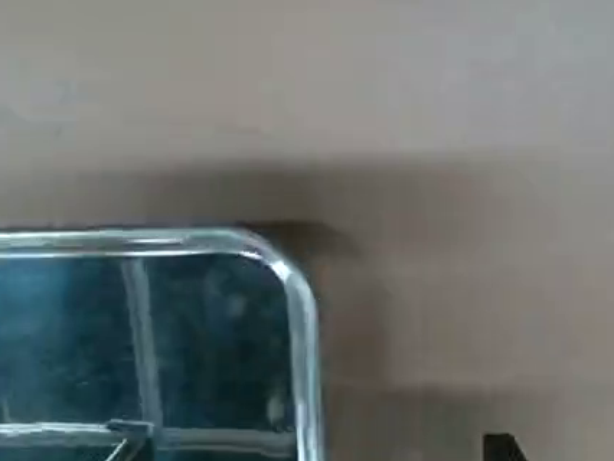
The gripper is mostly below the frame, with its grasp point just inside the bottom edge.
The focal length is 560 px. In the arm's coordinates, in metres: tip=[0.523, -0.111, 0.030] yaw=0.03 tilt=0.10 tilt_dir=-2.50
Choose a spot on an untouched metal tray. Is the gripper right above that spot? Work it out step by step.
Untouched metal tray: pixel (38, 336)
Spot straight below the gripper: (334, 404)
Offset right in the picture ≈ -0.089 m
Offset up in the picture ≈ 0.025 m
Picture right, in the arm's axes = (cos(yaw), sin(yaw)) = (cos(0.03), sin(0.03)) = (1.000, 0.030)
Picture up, in the arm's axes = (-sin(yaw), cos(yaw)) = (-0.030, 1.000)
Move = offset right · picture right + offset up · picture up = -0.089 · (1.000, 0.030) + 0.025 · (-0.030, 1.000) = (-0.090, 0.022) m
New position = tip + move = (0.523, -0.111) + (-0.090, 0.022) = (0.433, -0.089) m
Distance to move = √((-0.090)² + 0.022²) = 0.093 m
Lined up (within 0.02 m)? 0.093 ≥ 0.02, so no
